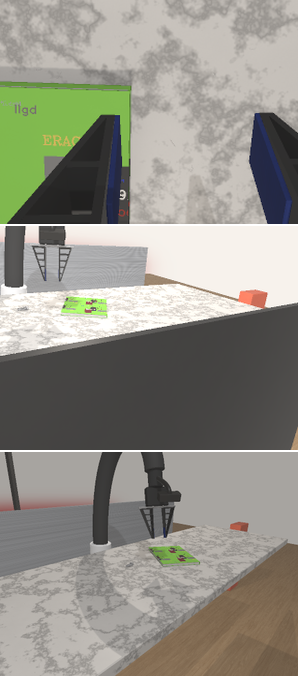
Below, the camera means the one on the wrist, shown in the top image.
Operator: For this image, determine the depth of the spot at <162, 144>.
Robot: Approximately 250 mm.
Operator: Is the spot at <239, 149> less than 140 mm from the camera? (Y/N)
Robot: N
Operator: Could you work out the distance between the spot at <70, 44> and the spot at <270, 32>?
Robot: My estimate is 97 mm.
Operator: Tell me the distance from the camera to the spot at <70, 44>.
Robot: Around 234 mm.
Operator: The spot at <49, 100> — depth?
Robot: 233 mm, roughly.
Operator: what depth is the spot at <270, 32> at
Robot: It's about 228 mm away.
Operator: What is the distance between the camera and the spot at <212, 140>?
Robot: Somewhere near 248 mm.
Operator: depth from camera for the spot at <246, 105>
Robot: Roughly 241 mm from the viewpoint.
